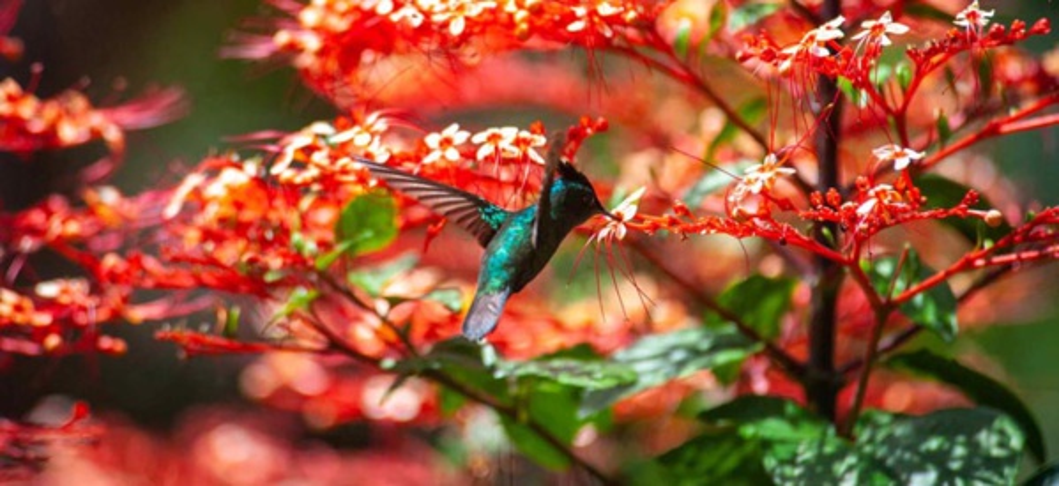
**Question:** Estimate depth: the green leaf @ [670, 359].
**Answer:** About 92.3 centimeters

